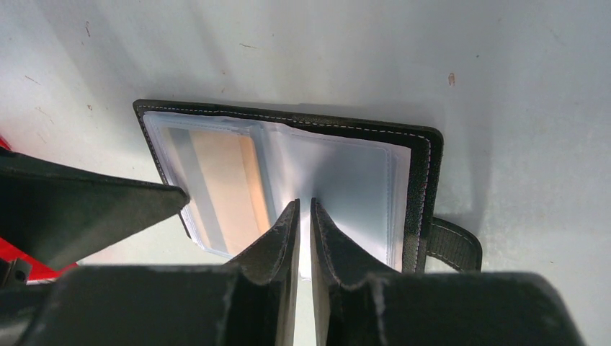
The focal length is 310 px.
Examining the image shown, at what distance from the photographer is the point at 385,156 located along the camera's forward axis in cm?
11.6

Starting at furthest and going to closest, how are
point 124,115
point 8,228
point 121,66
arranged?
point 124,115 > point 121,66 > point 8,228

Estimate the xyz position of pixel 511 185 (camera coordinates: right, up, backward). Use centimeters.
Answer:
(7.0, -0.4, -10.6)

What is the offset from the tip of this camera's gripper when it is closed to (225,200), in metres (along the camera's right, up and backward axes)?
(-0.044, 0.002, -0.020)

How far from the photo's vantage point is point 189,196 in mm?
180

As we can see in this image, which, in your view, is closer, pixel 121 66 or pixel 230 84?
pixel 230 84

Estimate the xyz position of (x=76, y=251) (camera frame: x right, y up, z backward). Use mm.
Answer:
(-123, -41, -163)

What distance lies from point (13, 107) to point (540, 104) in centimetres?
35.3

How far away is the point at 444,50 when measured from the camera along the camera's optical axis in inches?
3.69

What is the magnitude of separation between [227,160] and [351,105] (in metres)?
0.069

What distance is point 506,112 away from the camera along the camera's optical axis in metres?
0.095

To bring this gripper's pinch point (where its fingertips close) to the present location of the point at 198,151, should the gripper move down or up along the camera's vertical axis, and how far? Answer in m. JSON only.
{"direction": "up", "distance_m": 0.028}

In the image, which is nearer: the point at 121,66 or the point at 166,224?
the point at 121,66

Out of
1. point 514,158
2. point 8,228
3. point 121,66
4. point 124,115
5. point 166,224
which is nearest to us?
point 514,158

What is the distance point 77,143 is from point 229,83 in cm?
17.5

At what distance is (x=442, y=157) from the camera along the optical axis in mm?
112

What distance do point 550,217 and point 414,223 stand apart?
0.045 m

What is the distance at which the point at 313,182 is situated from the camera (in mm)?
140

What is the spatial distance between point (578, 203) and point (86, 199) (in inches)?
7.96

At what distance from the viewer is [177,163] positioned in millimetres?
170

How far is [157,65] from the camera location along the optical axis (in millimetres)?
152

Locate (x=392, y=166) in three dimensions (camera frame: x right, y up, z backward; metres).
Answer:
(0.032, 0.003, -0.116)

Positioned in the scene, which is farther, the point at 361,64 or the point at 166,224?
the point at 166,224

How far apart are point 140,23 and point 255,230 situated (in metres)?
0.116

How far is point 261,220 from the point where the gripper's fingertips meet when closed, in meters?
0.029

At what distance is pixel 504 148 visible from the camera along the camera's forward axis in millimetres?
101

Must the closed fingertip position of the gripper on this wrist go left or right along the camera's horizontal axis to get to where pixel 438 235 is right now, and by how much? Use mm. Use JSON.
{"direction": "right", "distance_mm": 55}
